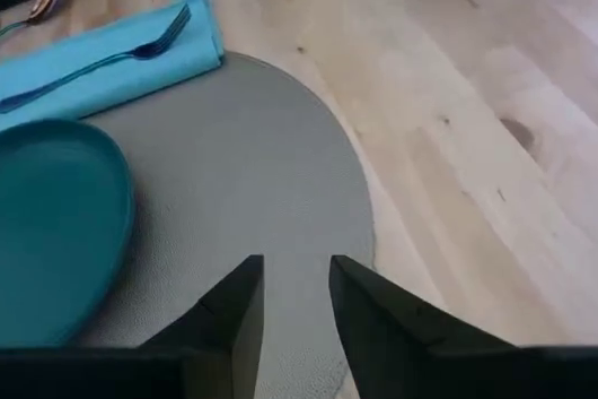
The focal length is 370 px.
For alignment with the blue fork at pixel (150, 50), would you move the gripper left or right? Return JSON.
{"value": "left"}
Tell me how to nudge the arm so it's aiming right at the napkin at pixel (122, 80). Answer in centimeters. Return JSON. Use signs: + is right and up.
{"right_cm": -13.0, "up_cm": 4.6}
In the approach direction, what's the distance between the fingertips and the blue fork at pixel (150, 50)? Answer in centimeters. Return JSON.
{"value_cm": 26.3}
